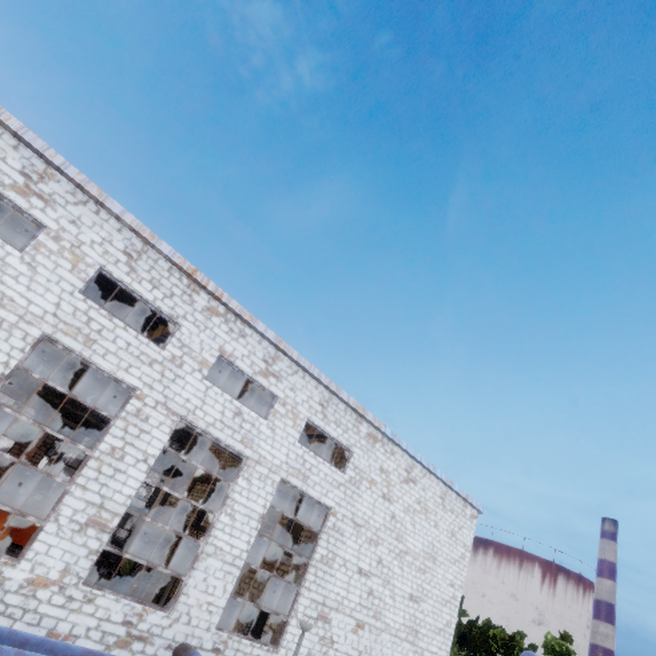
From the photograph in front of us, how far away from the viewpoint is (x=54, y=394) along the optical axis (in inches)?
1059

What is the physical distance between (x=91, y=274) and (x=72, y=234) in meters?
1.21

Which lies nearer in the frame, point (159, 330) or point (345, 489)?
point (345, 489)

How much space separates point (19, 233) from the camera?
17265mm

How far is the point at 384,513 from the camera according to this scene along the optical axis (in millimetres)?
18670

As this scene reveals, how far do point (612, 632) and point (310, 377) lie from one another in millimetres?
93570

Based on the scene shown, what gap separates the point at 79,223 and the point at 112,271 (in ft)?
5.18

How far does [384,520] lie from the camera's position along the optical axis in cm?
1860

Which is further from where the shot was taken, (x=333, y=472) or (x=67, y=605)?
(x=333, y=472)

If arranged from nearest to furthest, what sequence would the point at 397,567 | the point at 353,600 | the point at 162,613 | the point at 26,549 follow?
the point at 26,549 < the point at 162,613 < the point at 353,600 < the point at 397,567

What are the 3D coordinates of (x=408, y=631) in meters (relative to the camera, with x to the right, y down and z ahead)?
(3.61, 13.78, 18.32)

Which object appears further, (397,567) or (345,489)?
(397,567)

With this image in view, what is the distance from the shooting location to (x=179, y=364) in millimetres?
13895

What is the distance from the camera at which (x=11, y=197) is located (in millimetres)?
11797

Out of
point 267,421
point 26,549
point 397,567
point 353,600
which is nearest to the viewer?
point 26,549

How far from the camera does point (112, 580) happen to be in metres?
22.6

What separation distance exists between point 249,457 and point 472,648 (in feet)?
130

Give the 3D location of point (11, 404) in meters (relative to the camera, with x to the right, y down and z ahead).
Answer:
(-30.58, 7.56, 40.92)

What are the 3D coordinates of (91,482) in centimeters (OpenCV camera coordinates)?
(-656, 435, 1158)

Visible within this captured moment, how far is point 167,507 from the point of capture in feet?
93.8

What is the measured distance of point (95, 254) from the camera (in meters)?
12.9

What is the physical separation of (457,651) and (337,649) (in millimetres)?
31232

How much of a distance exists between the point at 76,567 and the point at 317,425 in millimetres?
9100
